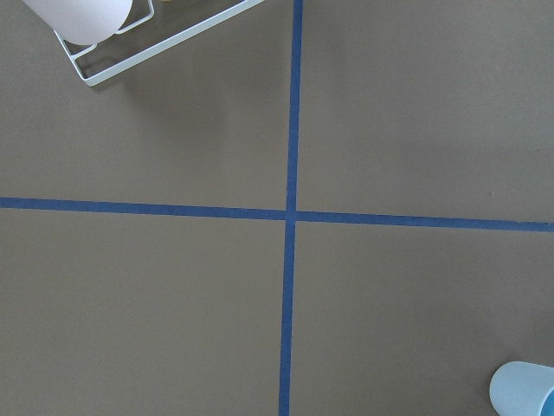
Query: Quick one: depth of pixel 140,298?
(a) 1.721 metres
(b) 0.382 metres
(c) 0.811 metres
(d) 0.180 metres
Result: b
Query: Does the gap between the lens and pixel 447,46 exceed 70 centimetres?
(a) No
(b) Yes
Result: a
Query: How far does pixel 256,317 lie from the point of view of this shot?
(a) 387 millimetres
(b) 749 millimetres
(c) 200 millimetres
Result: a
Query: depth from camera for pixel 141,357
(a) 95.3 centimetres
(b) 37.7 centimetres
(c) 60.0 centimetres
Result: b
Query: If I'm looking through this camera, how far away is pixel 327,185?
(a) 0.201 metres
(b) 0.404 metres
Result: b
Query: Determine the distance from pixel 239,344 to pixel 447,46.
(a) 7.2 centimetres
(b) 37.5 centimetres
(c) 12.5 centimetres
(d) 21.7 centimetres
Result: b
